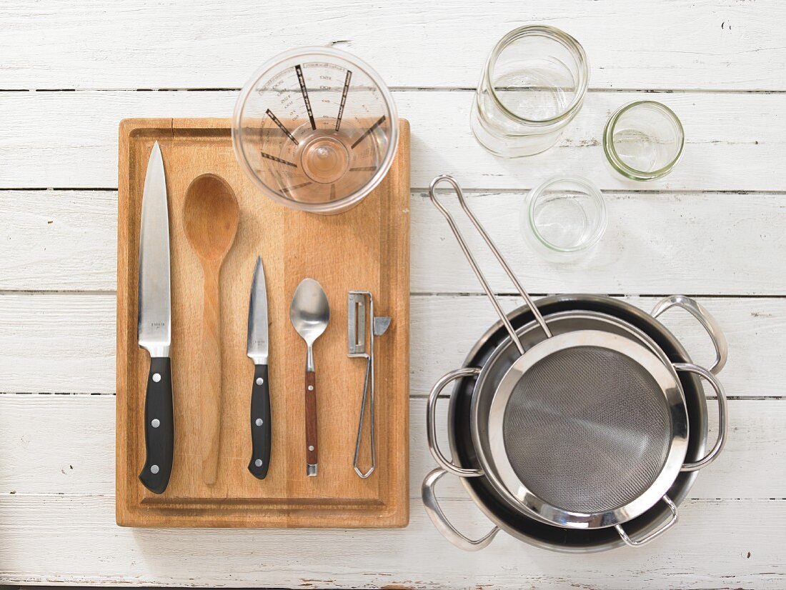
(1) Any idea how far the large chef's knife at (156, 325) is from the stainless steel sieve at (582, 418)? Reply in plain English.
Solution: The distance separating the large chef's knife at (156, 325) and the stainless steel sieve at (582, 418) is roughly 16.2 in.
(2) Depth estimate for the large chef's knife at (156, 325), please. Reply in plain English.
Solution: The large chef's knife at (156, 325) lies at roughly 26.8 in from the camera.
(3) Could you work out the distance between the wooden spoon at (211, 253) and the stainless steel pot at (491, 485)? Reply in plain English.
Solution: The actual distance between the wooden spoon at (211, 253) and the stainless steel pot at (491, 485) is close to 13.6 in.
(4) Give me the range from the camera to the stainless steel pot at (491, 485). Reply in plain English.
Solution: By my estimate, the stainless steel pot at (491, 485) is 26.2 in from the camera.
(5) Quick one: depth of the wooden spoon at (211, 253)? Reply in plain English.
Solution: The distance from the camera to the wooden spoon at (211, 253) is 26.8 in.
